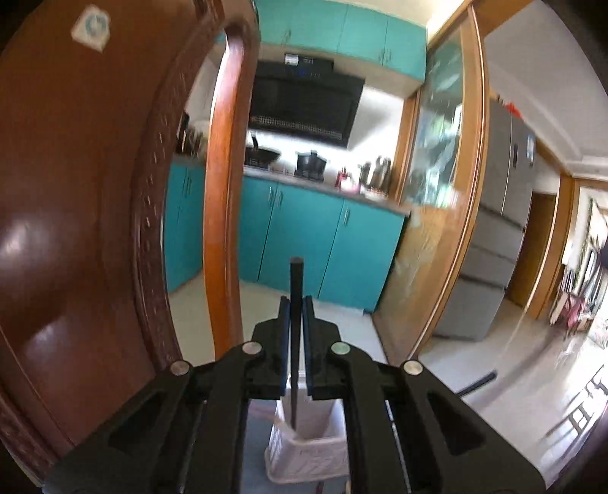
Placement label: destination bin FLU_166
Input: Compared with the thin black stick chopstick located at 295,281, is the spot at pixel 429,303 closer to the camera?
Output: No
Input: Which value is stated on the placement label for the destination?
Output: FLU_166
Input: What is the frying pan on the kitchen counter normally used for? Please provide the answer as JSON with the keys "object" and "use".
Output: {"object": "frying pan", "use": "frying or cooking food over heat"}
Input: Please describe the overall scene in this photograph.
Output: The photograph shows a home interior with a kitchen area that has turquoise cabinets, a dark range hood and cookware on the counter. Curved wooden framing stands in the foreground, and a large grey refrigerator is visible to the right. A black gripper extends from the bottom of the view towards a white container and a thin dark stick.
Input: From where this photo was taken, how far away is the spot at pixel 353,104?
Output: 56.6 inches
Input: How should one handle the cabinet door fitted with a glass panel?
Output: It should be moved slowly by its wooden frame, without pressing on or striking the glass.
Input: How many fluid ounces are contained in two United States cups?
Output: Two United States cups contain 16 United States fluid ounces.
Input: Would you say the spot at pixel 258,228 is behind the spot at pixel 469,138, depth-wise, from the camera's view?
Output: Yes
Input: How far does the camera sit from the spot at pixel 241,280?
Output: 62.0 inches
